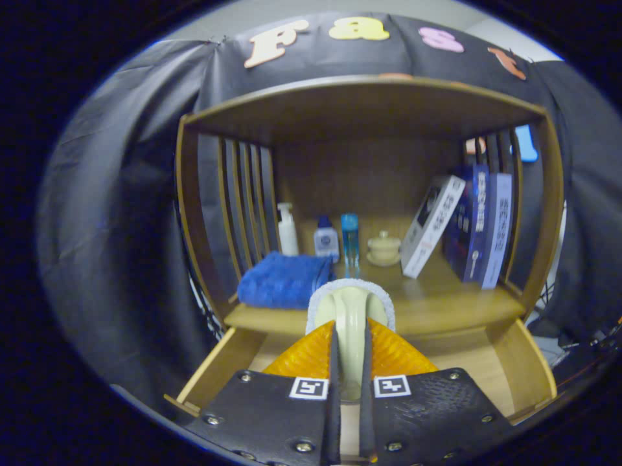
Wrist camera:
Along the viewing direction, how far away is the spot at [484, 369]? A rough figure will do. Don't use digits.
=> twenty centimetres
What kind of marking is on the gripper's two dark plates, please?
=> Each plate has a square black-and-white marker on it.
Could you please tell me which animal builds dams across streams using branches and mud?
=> Beavers build dams across streams using branches and mud.
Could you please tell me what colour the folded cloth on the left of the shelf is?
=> The folded cloth is blue.
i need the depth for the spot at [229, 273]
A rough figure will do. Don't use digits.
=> seventy-four centimetres
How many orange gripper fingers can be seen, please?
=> Two orange fingers.
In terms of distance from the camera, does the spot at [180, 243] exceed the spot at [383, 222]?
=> yes
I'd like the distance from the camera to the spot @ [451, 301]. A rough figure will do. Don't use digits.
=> thirty centimetres
